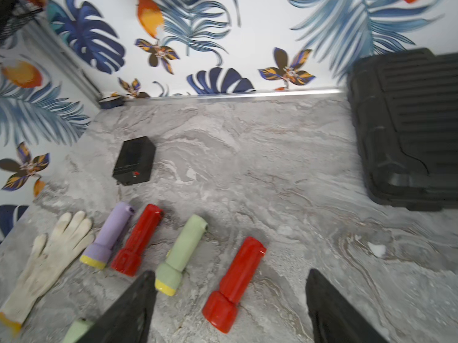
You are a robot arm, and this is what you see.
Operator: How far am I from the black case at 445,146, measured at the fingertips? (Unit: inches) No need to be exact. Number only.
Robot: 13
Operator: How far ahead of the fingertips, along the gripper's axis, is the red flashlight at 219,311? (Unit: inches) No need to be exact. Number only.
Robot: 4
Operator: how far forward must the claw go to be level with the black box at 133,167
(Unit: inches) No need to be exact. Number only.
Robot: 14
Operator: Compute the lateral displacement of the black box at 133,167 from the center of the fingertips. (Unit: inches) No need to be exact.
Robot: left by 9
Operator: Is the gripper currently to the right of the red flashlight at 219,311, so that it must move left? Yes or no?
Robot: Yes
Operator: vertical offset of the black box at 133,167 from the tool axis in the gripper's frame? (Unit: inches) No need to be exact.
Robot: down by 5
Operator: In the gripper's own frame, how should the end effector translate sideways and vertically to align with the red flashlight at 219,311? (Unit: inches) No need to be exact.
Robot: left by 1 / down by 8
